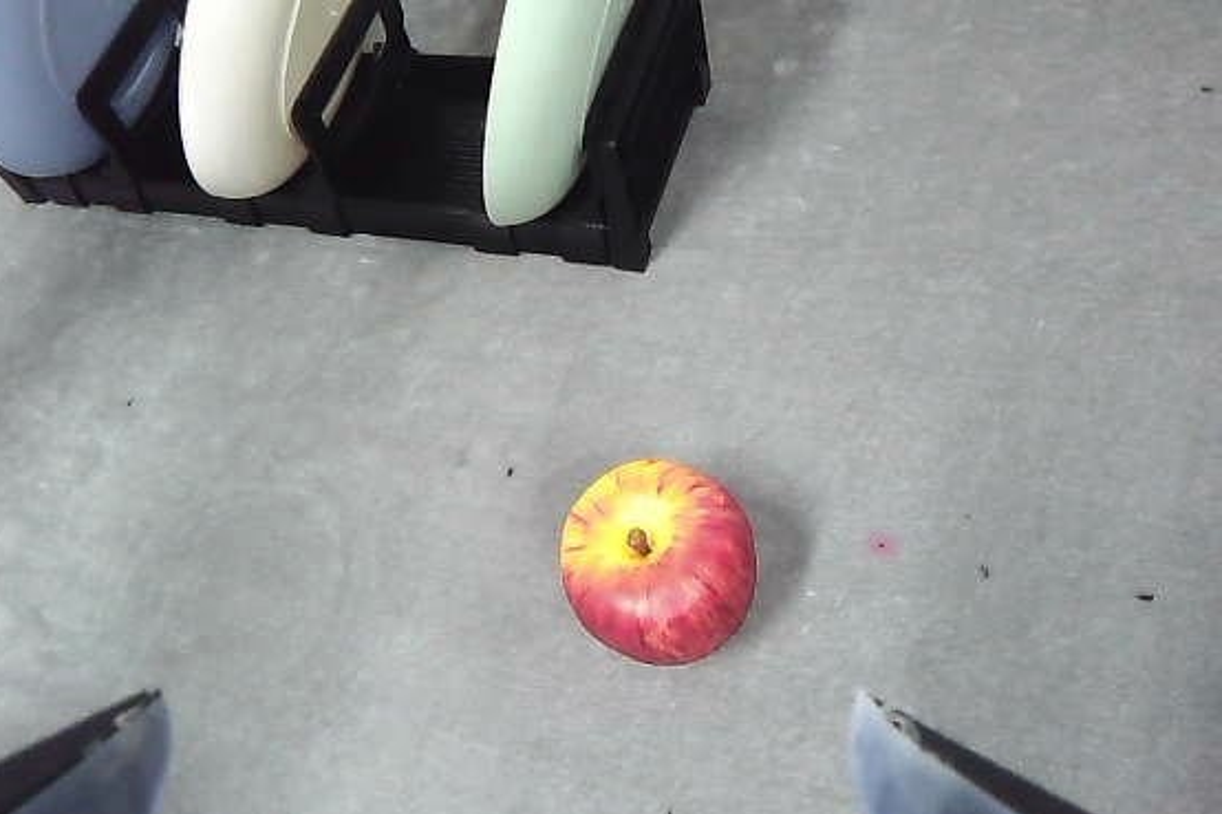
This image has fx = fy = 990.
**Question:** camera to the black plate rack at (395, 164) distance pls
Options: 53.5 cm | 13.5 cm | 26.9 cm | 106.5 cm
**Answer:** 53.5 cm

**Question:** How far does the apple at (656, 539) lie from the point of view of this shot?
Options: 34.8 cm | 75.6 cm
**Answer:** 34.8 cm

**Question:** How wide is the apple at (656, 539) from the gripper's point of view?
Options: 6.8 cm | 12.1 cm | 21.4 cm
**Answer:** 6.8 cm

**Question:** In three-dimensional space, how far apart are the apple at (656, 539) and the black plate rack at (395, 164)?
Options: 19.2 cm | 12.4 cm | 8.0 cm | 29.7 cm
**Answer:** 29.7 cm

